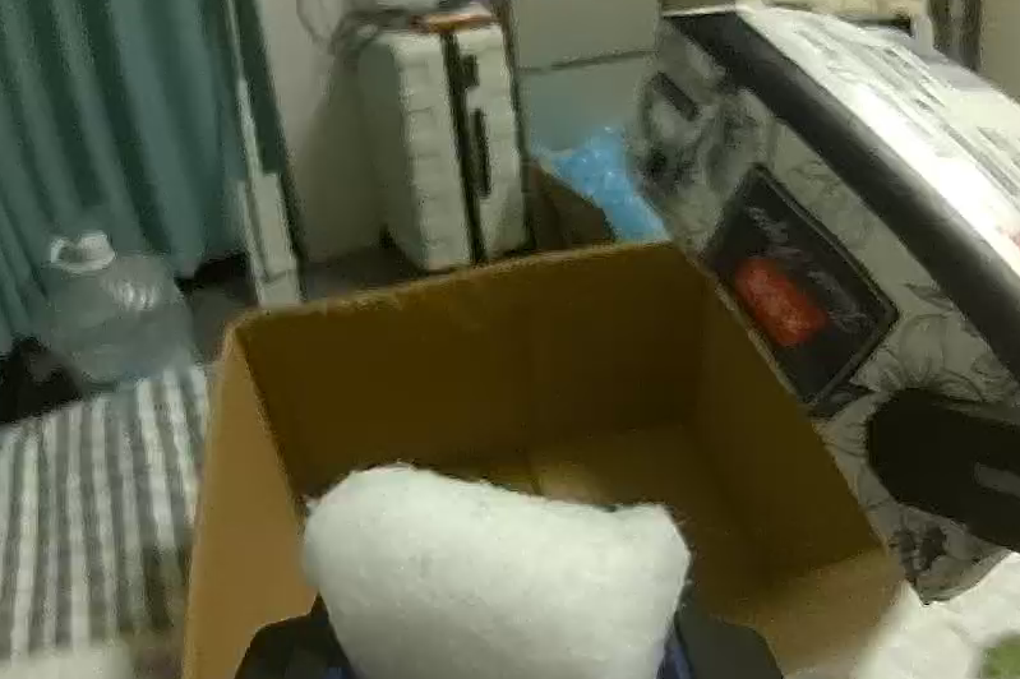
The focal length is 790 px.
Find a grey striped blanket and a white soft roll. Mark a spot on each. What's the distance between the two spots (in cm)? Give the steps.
Grey striped blanket: pixel (67, 520), depth ≈ 36.8 cm
White soft roll: pixel (485, 611), depth ≈ 8.7 cm
Gap across the image ≈ 23.7 cm
Depth gap = 36.8 - 8.7 = 28.1 cm
Distance = sqrt(gap across the image^2 + depth gap^2) = sqrt(23.7^2 + 28.1^2) = 36.8 cm
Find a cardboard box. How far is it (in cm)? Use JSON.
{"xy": [607, 375], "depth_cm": 36.4}
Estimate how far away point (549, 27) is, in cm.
166.1
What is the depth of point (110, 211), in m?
1.900
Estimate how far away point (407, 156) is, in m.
1.701
